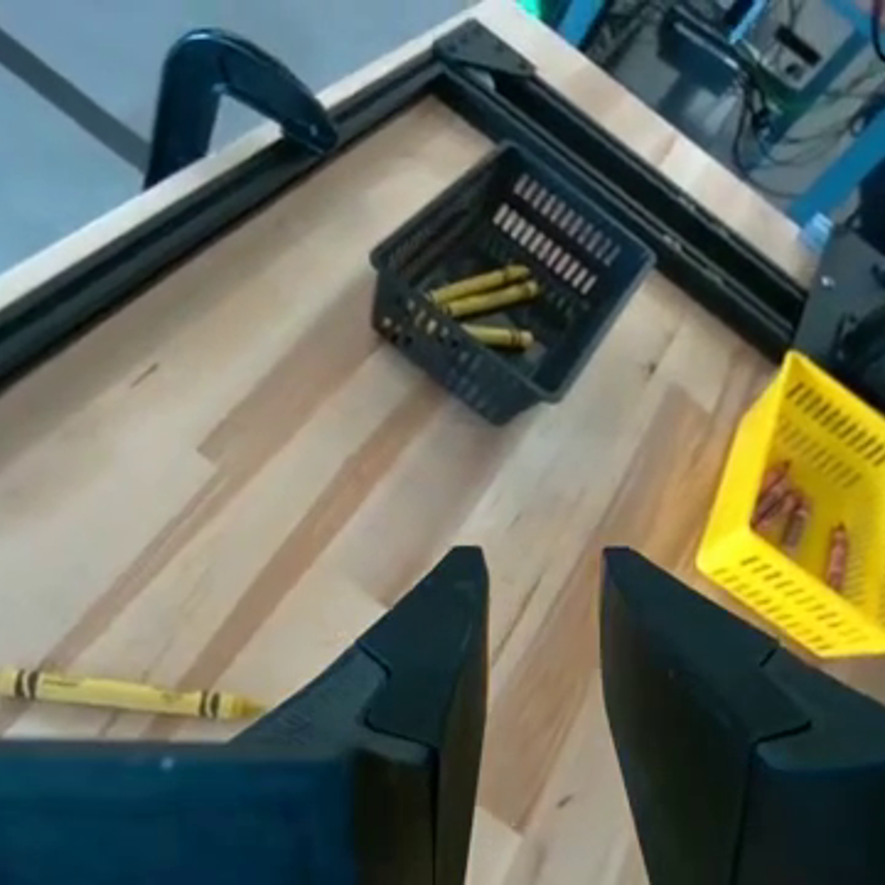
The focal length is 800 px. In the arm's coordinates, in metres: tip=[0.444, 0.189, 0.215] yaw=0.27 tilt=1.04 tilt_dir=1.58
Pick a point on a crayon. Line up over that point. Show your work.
Crayon: pixel (20, 684)
Going straight down, the gripper lands at: (254, 855)
Offset right in the picture: about -0.088 m
Offset up in the picture: about 0.045 m
Picture right, in the arm's axes = (cos(yaw), sin(yaw)) = (cos(0.27), sin(0.27)) = (0.964, 0.267)
Picture up, in the arm's axes = (-sin(yaw), cos(yaw)) = (-0.267, 0.964)
Move = offset right * picture right + offset up * picture up = -0.088 * (0.964, 0.267) + 0.045 * (-0.267, 0.964) = (-0.097, 0.020) m
Target = tip + move = (0.444, 0.189) + (-0.097, 0.020) = (0.347, 0.209) m
Length of the move = sqrt((-0.097)^2 + 0.020^2) = 0.099 m
Lined up already (within 0.02 m)? 0.099 >= 0.02, so no
